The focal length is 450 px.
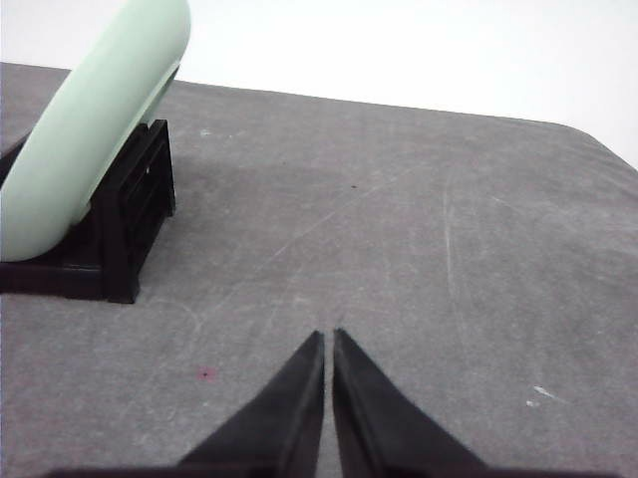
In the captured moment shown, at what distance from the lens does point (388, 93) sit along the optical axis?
0.67m

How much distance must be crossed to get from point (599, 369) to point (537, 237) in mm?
153

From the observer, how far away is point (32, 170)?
0.20m

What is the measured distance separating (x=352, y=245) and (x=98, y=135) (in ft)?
0.69

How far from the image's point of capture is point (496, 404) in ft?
0.83

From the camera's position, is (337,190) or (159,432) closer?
(159,432)

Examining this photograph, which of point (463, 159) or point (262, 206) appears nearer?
point (262, 206)

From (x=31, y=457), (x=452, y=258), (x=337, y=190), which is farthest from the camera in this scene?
(x=337, y=190)

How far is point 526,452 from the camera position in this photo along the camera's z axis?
23.2 cm

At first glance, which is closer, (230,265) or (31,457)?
(31,457)

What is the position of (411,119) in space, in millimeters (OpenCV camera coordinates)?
(122, -172, 657)

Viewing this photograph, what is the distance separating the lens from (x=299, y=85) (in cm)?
67.3

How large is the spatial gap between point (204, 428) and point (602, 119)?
2.333 feet

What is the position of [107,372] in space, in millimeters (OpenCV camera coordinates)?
(-118, 73, 243)

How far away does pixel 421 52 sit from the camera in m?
0.64

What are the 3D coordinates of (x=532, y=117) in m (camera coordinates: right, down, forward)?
(0.309, -0.182, 0.682)

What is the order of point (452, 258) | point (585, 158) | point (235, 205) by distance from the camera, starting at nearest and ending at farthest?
point (452, 258) < point (235, 205) < point (585, 158)

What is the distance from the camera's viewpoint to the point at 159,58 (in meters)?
0.23

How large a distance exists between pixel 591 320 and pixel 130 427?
30.4 centimetres

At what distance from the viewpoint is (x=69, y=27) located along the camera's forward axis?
2.096 feet

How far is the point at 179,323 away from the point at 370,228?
18.2cm

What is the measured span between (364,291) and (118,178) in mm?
174

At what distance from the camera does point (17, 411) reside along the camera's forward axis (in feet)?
0.72
